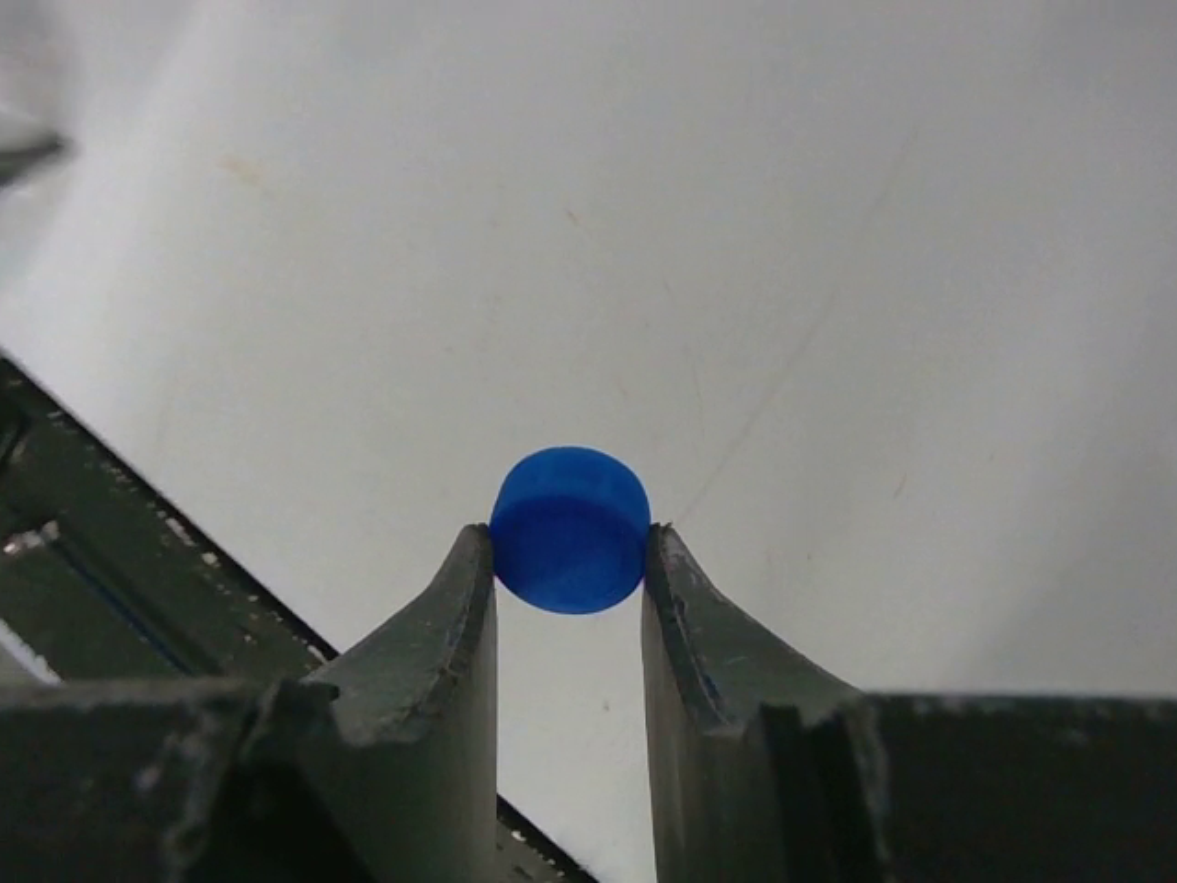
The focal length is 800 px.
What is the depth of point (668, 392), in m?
0.356
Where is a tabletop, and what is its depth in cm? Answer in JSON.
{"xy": [894, 276], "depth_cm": 33.2}
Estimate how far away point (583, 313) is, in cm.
36.3
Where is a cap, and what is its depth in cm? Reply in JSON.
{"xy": [572, 530], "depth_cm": 13.3}
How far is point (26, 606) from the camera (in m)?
0.441
